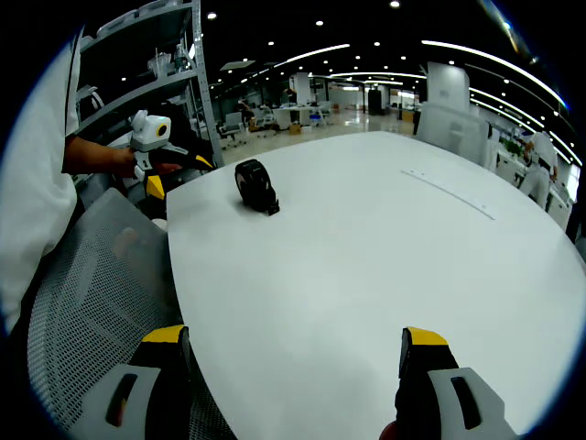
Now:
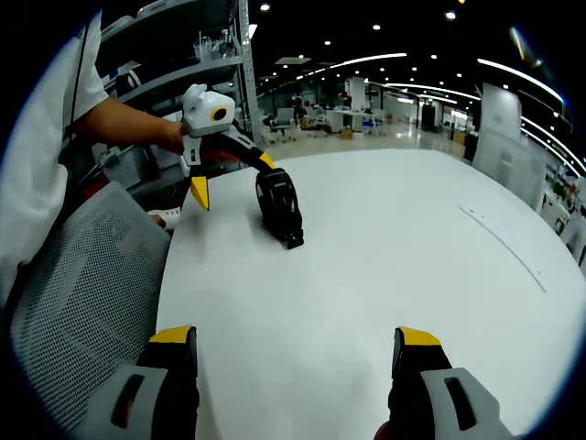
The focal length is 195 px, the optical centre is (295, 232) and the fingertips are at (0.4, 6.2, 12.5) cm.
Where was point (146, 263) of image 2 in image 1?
[150, 254]
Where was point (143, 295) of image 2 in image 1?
[152, 287]
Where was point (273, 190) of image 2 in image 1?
[252, 174]
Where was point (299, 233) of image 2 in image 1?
[275, 202]
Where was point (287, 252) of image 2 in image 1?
[269, 219]
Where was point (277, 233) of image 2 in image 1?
[258, 207]
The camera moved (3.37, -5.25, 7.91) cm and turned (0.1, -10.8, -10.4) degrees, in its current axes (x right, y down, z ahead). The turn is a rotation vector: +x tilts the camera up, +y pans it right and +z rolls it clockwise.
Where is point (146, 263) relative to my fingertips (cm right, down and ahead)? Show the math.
In image 1: (150, 254)
Lens distortion: too large to triangulate
Estimated depth ≈ 23.6 cm
Right of the camera ≈ -23.4 cm
Down from the camera ≈ 4.8 cm
Offset = (right, down, depth) - fingertips = (-23.4, 4.8, 23.6) - (0.4, 6.2, 12.5) = (-23.8, -1.4, 11.1) cm
Between the fingers? no
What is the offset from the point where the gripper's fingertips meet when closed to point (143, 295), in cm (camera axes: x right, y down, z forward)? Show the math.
In image 1: (152, 287)
Lens distortion: too large to triangulate
Estimated depth ≈ 20.0 cm
Right of the camera ≈ -21.3 cm
Down from the camera ≈ 8.8 cm
Offset = (right, down, depth) - fingertips = (-21.3, 8.8, 20.0) - (0.4, 6.2, 12.5) = (-21.7, 2.6, 7.5) cm
Between the fingers? no
